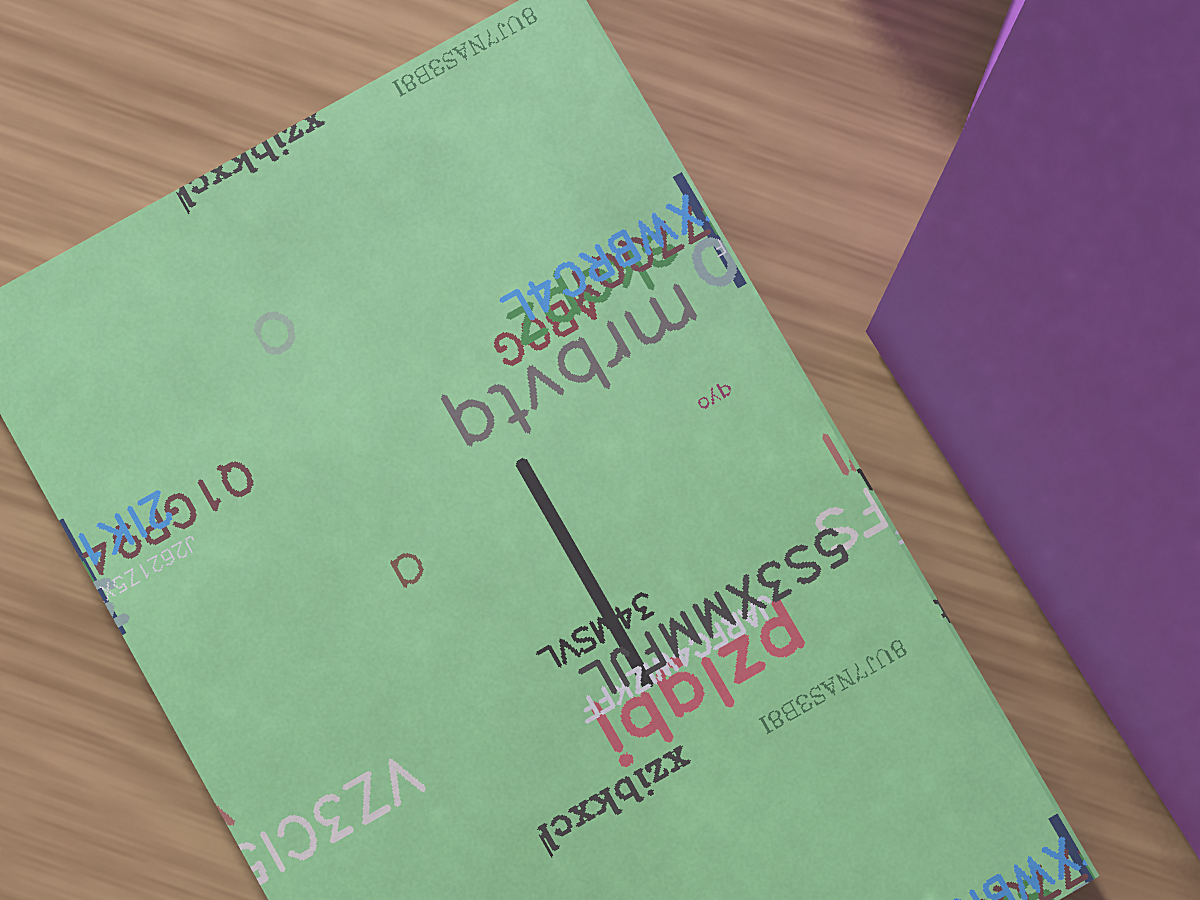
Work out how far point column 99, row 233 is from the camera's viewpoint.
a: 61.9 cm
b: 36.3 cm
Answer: a
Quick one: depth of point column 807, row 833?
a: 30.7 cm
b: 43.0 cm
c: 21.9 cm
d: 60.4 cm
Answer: d
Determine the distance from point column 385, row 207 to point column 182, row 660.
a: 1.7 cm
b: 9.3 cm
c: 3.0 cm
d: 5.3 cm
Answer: b
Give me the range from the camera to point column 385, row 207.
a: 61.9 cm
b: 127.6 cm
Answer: a
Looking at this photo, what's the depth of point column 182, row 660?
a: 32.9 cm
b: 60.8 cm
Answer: b
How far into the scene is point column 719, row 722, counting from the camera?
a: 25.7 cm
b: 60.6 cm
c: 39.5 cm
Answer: b
